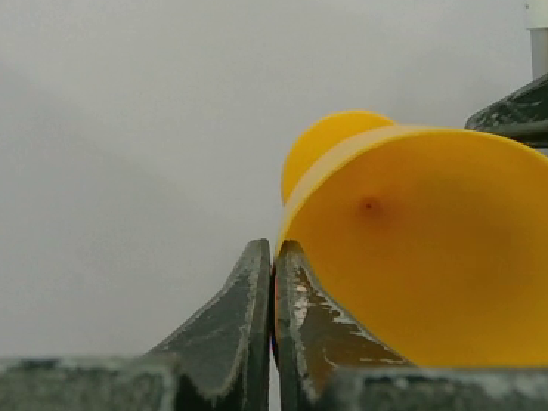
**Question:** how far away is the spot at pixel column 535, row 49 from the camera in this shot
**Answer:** Roughly 355 mm.

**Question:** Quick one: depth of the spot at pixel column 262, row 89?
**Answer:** Roughly 552 mm.

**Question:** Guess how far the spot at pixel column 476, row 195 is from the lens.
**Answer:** Roughly 157 mm.

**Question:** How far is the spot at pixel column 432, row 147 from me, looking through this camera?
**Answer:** Roughly 146 mm.

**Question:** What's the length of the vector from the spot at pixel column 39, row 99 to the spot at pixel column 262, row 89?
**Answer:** Roughly 209 mm.

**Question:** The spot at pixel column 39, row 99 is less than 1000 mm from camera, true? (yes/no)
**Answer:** Yes.

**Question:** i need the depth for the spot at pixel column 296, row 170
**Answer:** Roughly 286 mm.

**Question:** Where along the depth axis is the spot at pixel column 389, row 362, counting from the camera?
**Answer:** Roughly 76 mm.

